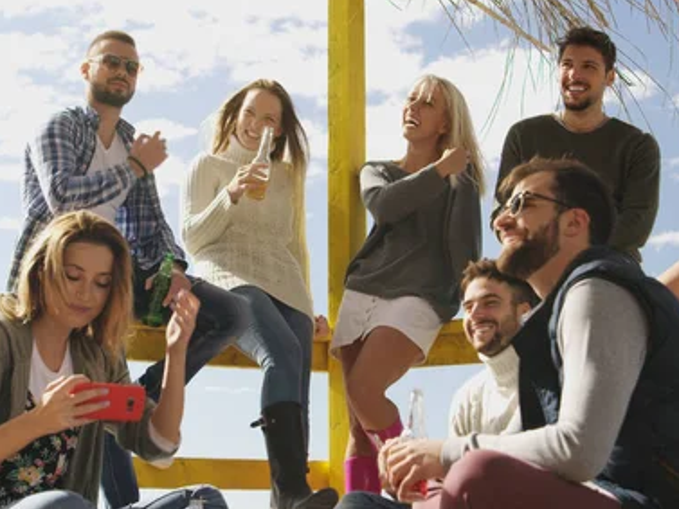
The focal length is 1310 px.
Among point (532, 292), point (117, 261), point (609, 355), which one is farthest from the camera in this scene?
point (532, 292)

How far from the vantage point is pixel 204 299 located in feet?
13.3

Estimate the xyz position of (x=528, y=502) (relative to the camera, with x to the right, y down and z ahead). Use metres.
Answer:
(0.34, 0.45, 2.33)

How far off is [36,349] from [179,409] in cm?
36

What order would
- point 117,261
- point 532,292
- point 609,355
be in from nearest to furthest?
point 609,355, point 117,261, point 532,292

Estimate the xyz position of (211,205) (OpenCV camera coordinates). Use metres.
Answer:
(-0.42, -0.16, 4.27)

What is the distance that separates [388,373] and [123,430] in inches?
48.4

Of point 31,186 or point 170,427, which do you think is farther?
point 31,186

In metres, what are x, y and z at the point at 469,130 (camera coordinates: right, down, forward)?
(0.44, -0.42, 4.43)

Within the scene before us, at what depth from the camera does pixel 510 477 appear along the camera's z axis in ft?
7.70

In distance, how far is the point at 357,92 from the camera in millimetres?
5056

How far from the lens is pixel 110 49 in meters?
4.17

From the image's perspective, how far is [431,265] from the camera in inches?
169

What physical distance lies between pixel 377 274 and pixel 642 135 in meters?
0.98

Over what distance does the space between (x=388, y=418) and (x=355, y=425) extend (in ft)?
0.61

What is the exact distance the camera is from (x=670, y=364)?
2.37 meters

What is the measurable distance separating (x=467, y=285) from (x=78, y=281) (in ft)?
4.23

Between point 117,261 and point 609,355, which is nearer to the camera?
point 609,355

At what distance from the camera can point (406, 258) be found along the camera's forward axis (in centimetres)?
430

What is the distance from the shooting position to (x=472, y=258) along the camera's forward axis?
14.2 ft

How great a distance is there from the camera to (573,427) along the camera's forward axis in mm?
2294

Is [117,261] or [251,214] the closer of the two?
[117,261]

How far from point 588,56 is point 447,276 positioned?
0.87 meters
